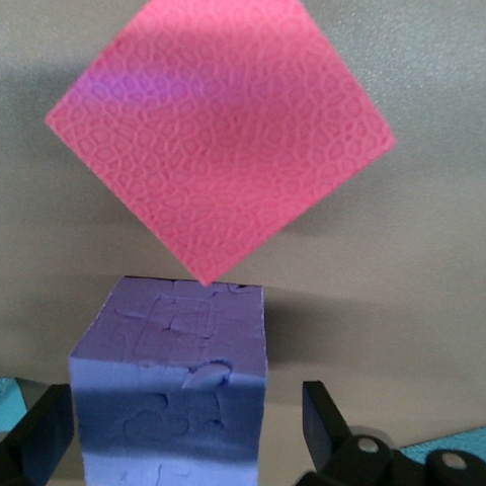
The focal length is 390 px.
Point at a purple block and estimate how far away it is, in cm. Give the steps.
Position in the image: (169, 365)
Edges: (72, 381), (265, 381)
Apparent size = 265 - 72 = 193 px
Actual size: about 6.0 cm
Depth = focal length * actual size / apparent size = 390 * 6.0 / 193 = 12.1 cm
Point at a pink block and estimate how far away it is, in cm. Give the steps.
Position in the image: (222, 116)
Edges: (114, 191), (322, 35)
Apparent size = sqrt((322 - 114)^2 + (191 - 35)^2) = 260 px
Actual size: about 5.9 cm
Depth = focal length * actual size / apparent size = 390 * 5.9 / 260 = 8.8 cm
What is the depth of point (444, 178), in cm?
14.8
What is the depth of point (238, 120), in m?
0.090
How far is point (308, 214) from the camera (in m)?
0.157
